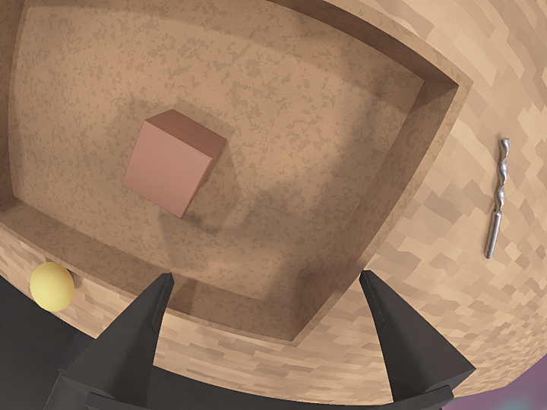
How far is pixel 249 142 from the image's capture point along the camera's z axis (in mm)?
112

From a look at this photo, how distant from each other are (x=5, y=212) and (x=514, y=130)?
1.113 ft

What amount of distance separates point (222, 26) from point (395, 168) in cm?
9.4

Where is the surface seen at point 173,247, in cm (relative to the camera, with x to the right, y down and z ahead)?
(-5.8, 2.5, 14.0)

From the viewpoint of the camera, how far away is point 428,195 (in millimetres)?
126

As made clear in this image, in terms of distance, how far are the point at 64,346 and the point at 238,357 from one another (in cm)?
43.9

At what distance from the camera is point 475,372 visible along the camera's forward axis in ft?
0.93

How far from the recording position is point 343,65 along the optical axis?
9.5 centimetres

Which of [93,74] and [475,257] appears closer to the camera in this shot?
[93,74]

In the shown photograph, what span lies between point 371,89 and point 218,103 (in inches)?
2.62

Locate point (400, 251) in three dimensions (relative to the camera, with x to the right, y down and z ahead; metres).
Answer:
(0.078, 0.029, 0.144)

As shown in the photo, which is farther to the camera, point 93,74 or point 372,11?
point 93,74

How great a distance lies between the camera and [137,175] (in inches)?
3.47

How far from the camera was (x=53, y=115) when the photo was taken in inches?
3.98

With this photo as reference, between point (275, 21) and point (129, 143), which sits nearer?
point (275, 21)

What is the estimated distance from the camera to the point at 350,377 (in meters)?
0.23

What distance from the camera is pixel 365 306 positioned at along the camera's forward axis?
0.552 feet
